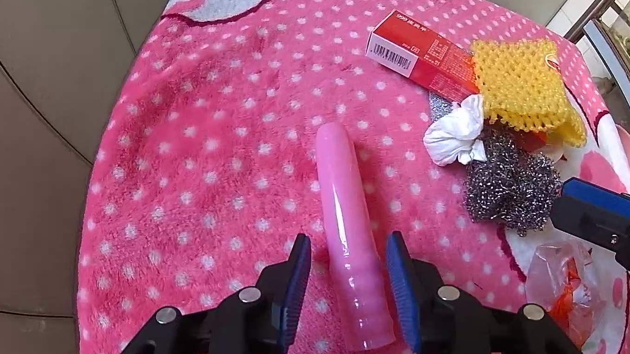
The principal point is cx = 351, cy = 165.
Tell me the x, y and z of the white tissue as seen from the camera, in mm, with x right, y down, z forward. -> (54, -16, 151)
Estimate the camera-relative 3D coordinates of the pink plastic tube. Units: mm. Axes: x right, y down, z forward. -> (2, 45, 117)
